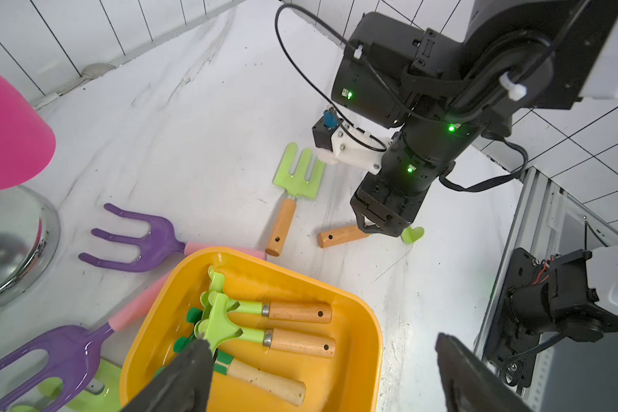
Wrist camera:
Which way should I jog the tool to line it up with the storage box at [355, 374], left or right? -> Right
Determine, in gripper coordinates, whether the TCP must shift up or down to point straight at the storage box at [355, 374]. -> Down
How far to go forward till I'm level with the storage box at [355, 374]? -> 0.134 m
